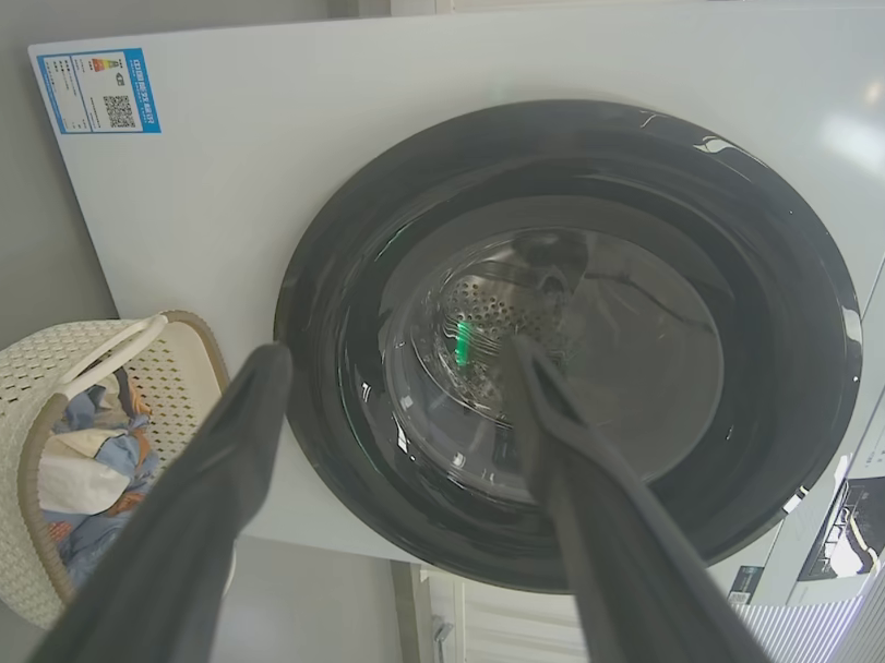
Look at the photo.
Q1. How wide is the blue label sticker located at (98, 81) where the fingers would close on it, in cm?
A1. Around 6.5 cm across.

